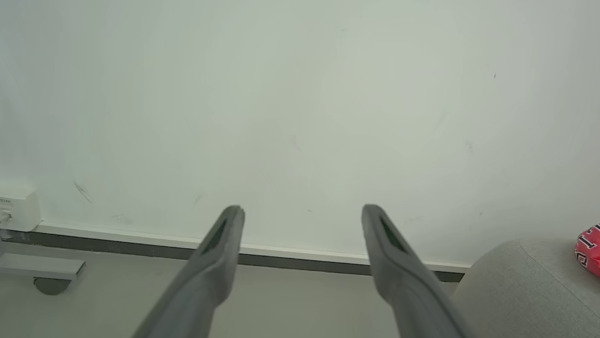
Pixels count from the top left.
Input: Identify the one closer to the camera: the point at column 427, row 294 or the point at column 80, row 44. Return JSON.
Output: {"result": "point at column 427, row 294"}
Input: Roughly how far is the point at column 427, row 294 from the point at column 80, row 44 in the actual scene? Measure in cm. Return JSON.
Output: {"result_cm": 70.1}
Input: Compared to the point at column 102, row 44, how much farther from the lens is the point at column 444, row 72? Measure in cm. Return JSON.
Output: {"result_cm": 9.1}
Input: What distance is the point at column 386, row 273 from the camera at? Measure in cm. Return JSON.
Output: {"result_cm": 8.1}
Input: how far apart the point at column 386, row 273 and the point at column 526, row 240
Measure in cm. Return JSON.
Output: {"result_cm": 65.2}
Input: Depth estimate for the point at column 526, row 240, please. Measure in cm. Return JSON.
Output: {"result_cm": 56.2}
